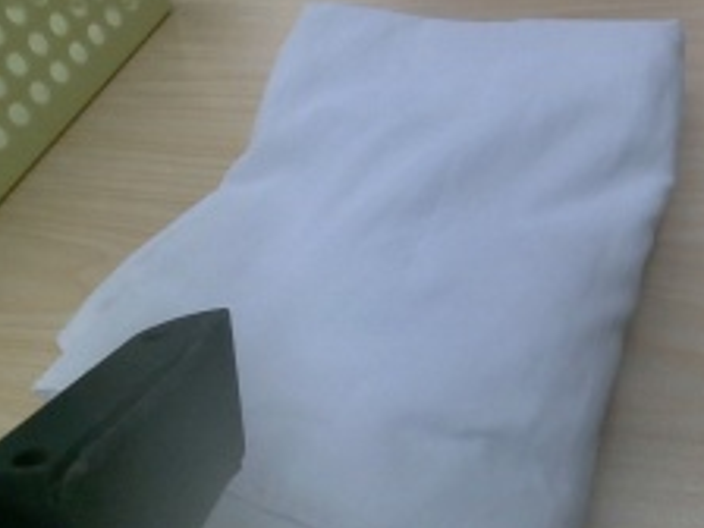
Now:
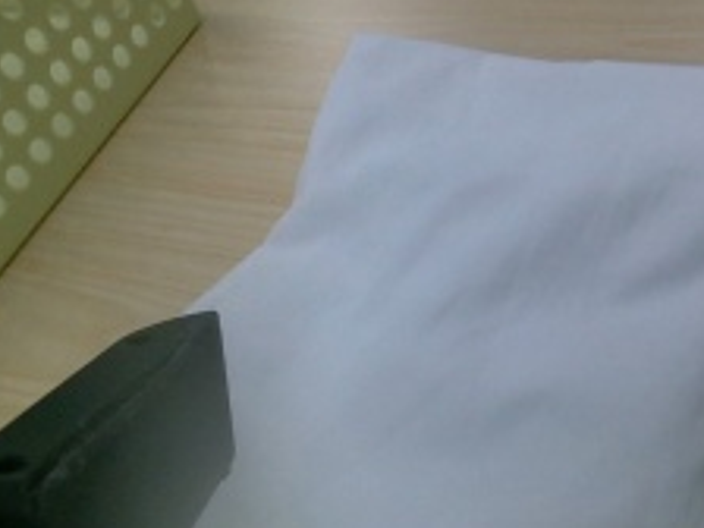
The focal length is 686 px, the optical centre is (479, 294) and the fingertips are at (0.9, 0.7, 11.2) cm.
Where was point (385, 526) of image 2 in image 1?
[319, 387]
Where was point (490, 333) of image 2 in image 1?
[413, 240]
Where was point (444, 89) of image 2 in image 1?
[385, 47]
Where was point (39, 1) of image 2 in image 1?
out of view
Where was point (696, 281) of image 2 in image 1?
[599, 194]
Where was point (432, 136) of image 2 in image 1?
[372, 86]
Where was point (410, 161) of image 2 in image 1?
[351, 107]
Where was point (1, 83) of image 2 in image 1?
out of view
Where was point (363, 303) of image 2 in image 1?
[304, 224]
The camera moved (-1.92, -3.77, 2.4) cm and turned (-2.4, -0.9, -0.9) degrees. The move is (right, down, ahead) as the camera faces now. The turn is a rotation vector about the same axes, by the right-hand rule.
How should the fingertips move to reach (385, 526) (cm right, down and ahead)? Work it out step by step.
Same point in image 1: (319, 387)
Lens distortion: small
With the camera's turn undone = (319, 387) rotated by (2.4, 0.9, 0.9) degrees = (330, 355)
Shift in y = 355 - 526 = -171 px
Pixels from centre = 355 - 294 = 61 px
Depth = (focal length * move down - pixels from centre * move ahead) / shift = (686 * (-3.77) - 61 * 2.4) / (-171) = (-2586.22 - 146.4) / (-171) = -2732.62 / (-171) = 16.0 cm
Right of the camera = (x - centre x) * depth / focal length = (385 - 479) * 16.0 / 686 = -2.2 cm
Down from the camera = (y - centre y) * depth / focal length = (526 - 294) * 16.0 / 686 = 5.4 cm
Offset = (right, down, depth) - fingertips = (-2.2, 5.4, 16.0) - (0.9, 0.7, 11.2) = (-3.1, 4.7, 4.8) cm
Between the fingers? no
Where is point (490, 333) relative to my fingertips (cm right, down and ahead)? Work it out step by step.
Same point in image 1: (413, 240)
Lens distortion: small
With the camera's turn undone = (413, 240) rotated by (2.4, 0.9, 0.9) degrees = (425, 210)
Shift in y = 210 - 333 = -123 px
Pixels from centre = 210 - 294 = -84 px
Depth = (focal length * move down - pixels from centre * move ahead) / shift = (686 * (-3.77) - (-84) * 2.4) / (-123) = (-2586.22 - (-201.6)) / (-123) = -2384.62 / (-123) = 19.4 cm
Right of the camera = (x - centre x) * depth / focal length = (490 - 479) * 19.4 / 686 = 0.3 cm
Down from the camera = (y - centre y) * depth / focal length = (333 - 294) * 19.4 / 686 = 1.1 cm
Offset = (right, down, depth) - fingertips = (0.3, 1.1, 19.4) - (0.9, 0.7, 11.2) = (-0.6, 0.4, 8.2) cm
Between the fingers? no
